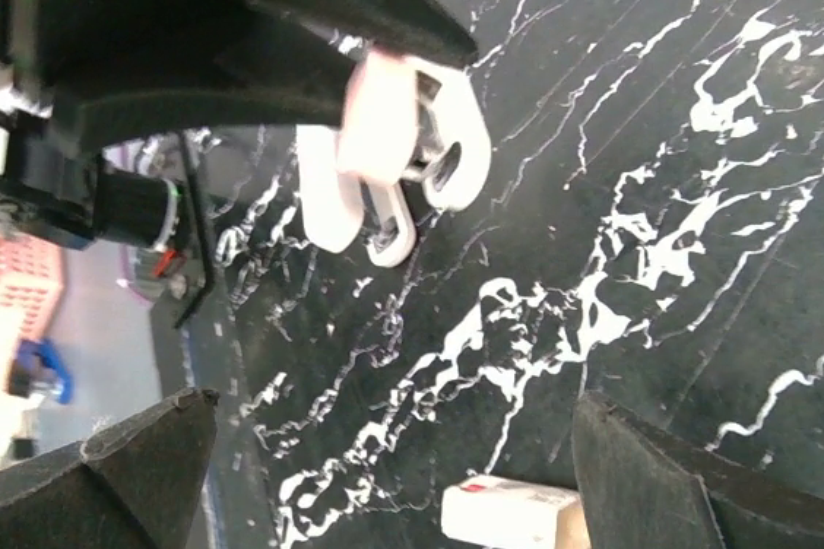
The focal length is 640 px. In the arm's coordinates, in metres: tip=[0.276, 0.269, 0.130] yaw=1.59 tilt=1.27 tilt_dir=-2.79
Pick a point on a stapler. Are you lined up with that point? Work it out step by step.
Stapler: pixel (151, 54)
Where the gripper would land if lowered vertically: (628, 431)
Gap right in the picture ≈ -0.058 m
Gap up in the picture ≈ 0.105 m
Picture right, in the arm's axes = (cos(yaw), sin(yaw)) = (cos(1.59), sin(1.59)) = (-0.019, 1.000)
Picture up, in the arm's axes = (-sin(yaw), cos(yaw)) = (-1.000, -0.019)
Move = gap right * picture right + gap up * picture up = -0.058 * (-0.019, 1.000) + 0.105 * (-1.000, -0.019) = (-0.104, -0.060) m
New position = tip + move = (0.276, 0.269) + (-0.104, -0.060) = (0.172, 0.209) m
Length of the move = sqrt((-0.104)^2 + (-0.060)^2) = 0.120 m
Lined up (within 0.02 m)? 0.120 >= 0.02, so no
